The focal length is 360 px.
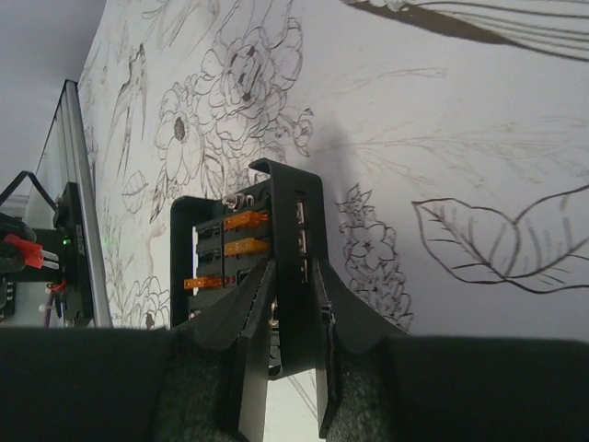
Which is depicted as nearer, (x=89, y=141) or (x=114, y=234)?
(x=114, y=234)

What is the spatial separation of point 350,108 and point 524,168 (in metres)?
0.078

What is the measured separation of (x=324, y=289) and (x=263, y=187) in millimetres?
70

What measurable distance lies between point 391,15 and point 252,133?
0.097 m

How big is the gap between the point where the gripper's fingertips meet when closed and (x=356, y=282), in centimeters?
3.1

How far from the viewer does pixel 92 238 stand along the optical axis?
0.418 m

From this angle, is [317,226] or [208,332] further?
[317,226]

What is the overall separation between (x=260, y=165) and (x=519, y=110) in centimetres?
9.7

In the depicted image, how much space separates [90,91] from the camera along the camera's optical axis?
483 mm

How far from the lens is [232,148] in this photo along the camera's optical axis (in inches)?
8.97

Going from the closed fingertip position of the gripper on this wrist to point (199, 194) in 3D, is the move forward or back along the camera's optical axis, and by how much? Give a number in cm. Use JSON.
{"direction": "forward", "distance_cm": 10.2}

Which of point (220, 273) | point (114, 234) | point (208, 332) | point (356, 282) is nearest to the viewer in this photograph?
point (208, 332)

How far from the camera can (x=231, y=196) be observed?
0.595 ft

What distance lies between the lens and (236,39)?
238mm

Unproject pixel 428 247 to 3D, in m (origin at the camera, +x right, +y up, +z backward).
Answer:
(0.048, -0.009, -0.132)

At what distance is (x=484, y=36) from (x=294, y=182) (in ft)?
0.288

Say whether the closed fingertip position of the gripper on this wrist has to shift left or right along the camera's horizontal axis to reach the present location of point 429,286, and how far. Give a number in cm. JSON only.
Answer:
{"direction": "right", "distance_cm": 5.3}

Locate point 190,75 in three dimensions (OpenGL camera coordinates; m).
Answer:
(-0.083, 0.114, -0.279)

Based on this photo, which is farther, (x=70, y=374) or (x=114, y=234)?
(x=114, y=234)

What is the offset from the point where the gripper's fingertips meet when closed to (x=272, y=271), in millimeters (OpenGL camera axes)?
(-3, 1, 23)

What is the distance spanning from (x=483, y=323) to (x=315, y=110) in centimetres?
12.0

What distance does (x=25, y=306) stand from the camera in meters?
0.623

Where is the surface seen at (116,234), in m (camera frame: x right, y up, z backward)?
(-0.181, -0.011, -0.359)

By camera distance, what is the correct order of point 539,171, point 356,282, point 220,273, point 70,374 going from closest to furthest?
point 70,374 → point 539,171 → point 356,282 → point 220,273

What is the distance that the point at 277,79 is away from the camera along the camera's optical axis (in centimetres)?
20.3

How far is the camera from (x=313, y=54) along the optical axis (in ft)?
0.606

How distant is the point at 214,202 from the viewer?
0.209m
